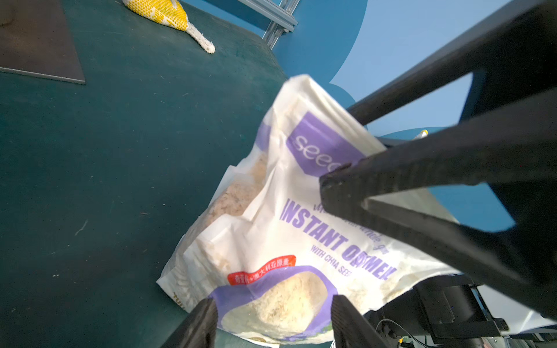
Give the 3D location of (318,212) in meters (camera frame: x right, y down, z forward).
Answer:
(0.022, 0.012, 0.097)

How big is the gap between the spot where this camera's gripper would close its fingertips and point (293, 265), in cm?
1.9

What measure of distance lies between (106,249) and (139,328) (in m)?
0.07

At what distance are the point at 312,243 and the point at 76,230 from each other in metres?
0.19

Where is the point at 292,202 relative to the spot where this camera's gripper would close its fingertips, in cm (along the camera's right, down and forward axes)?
(0.9, -4.3, 0.3)

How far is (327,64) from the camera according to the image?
0.57m

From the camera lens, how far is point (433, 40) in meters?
0.44

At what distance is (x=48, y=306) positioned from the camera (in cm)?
13.6

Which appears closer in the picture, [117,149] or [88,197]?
[88,197]

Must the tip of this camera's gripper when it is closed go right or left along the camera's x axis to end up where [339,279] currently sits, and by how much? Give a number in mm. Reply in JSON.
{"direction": "right", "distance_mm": 35}

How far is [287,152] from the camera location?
0.09 m

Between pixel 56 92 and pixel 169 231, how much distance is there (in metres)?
0.18

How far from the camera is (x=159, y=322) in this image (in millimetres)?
168

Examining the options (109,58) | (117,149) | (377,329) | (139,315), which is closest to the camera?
(139,315)

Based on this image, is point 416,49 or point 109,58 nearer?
point 109,58

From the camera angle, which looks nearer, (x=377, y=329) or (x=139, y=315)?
(x=139, y=315)

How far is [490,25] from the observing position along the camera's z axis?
0.06m

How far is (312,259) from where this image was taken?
10.5 cm

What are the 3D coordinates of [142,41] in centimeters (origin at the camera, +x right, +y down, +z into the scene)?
(-20.2, -20.9, 29.8)

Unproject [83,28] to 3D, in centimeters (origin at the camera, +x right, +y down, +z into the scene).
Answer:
(-24.2, -19.0, 24.7)

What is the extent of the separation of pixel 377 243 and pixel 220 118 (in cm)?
30.1

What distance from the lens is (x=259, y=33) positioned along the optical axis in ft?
1.93

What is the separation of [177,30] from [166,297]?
1.369 feet

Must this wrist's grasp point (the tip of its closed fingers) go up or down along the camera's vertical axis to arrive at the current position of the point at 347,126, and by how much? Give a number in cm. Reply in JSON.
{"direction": "up", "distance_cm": 7.3}

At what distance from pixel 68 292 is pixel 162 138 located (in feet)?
0.55

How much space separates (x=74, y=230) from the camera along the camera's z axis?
0.16m

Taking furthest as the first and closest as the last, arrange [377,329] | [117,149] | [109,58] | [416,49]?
1. [416,49]
2. [377,329]
3. [109,58]
4. [117,149]
